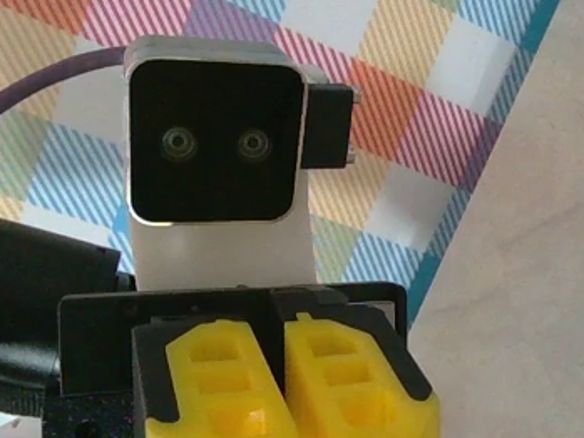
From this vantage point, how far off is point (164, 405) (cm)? about 12.1 centimetres
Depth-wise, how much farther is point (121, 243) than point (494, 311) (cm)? about 12.1 centimetres
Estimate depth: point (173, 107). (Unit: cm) about 15.8 centimetres
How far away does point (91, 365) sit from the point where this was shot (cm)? about 16.3 centimetres
